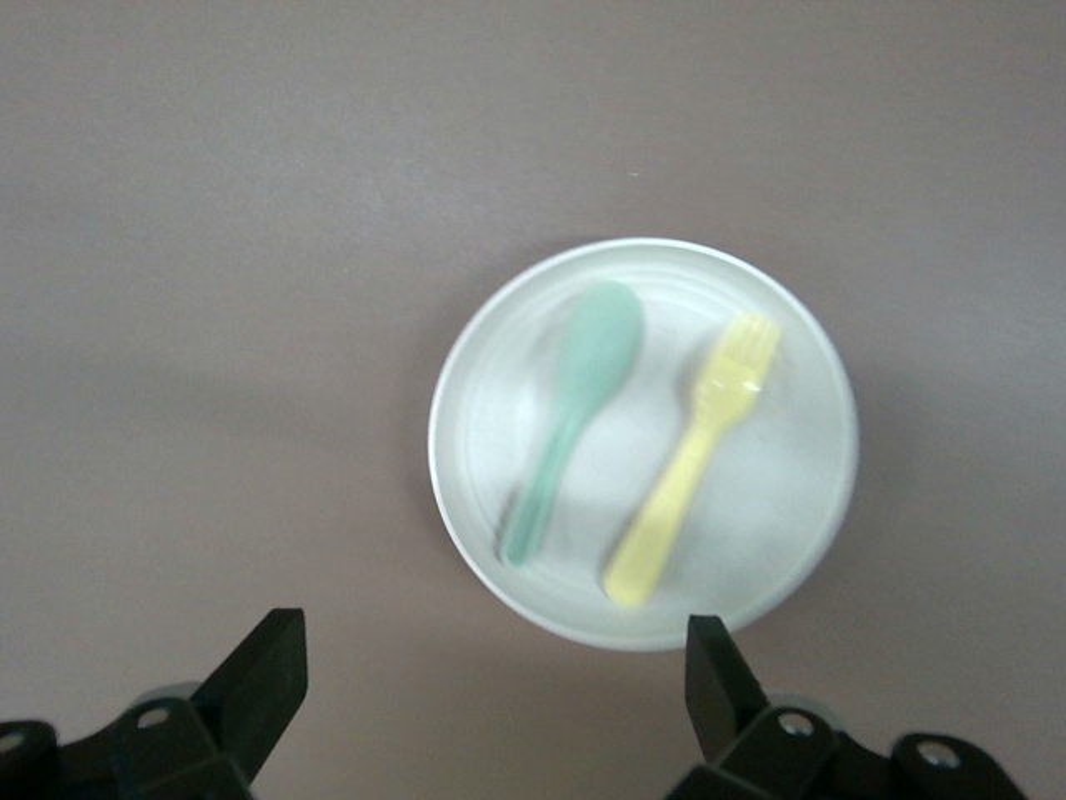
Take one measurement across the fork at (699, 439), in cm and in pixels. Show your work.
True size ≈ 16.4 cm
Opposite edges: (618, 603), (761, 317)
Apparent size = √((761 - 618)² + (603 - 317)²) = 320 px
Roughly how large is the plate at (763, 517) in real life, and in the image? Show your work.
True size ≈ 20.9 cm
Opposite edges: (428, 444), (856, 444)
Apparent size = 856 - 428 = 428 px
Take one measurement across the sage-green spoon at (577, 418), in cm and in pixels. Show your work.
True size ≈ 14.2 cm
Opposite edges: (539, 545), (618, 284)
Apparent size = √((618 - 539)² + (545 - 284)²) = 273 px
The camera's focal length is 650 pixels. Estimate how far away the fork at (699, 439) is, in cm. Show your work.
Distance from the camera = focal length × true size / apparent size = 650 × 16.4 / 320 = 33.3 cm
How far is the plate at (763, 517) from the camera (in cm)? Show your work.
Distance from the camera = focal length × true size / apparent size = 650 × 20.9 / 428 = 31.7 cm
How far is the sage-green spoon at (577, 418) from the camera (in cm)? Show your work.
Distance from the camera = focal length × true size / apparent size = 650 × 14.2 / 273 = 33.8 cm
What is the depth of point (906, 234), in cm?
30.8
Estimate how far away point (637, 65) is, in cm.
30.2
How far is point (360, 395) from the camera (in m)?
0.336
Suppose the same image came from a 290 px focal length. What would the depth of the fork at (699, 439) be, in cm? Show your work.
Distance from the camera = focal length × true size / apparent size = 290 × 16.4 / 320 = 14.9 cm
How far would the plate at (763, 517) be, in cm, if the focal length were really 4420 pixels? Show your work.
Distance from the camera = focal length × true size / apparent size = 4420 × 20.9 / 428 = 215.8 cm
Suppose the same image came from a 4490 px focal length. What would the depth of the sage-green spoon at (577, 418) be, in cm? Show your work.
Distance from the camera = focal length × true size / apparent size = 4490 × 14.2 / 273 = 233.5 cm
